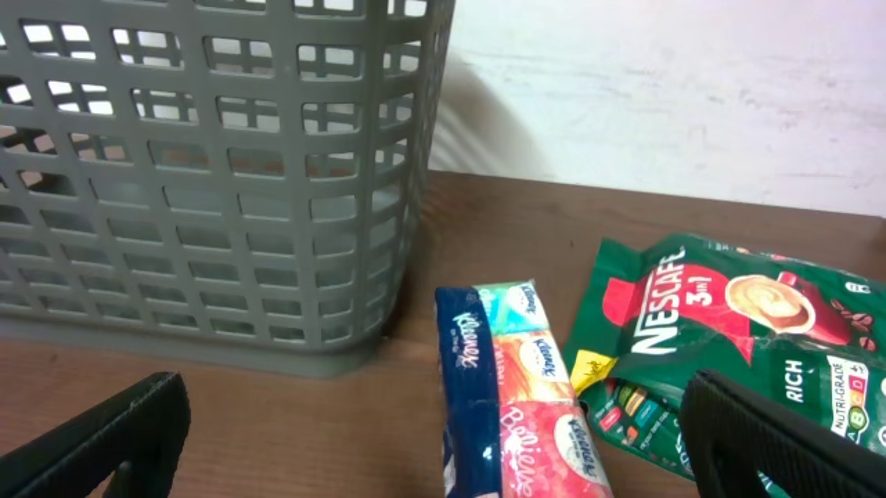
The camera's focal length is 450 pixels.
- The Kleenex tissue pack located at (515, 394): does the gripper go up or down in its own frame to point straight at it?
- down
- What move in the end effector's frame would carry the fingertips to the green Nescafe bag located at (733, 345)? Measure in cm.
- 17.2 cm to the right, 9.1 cm down, 14.4 cm forward
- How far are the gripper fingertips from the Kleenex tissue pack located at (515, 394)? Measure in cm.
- around 15.3 cm
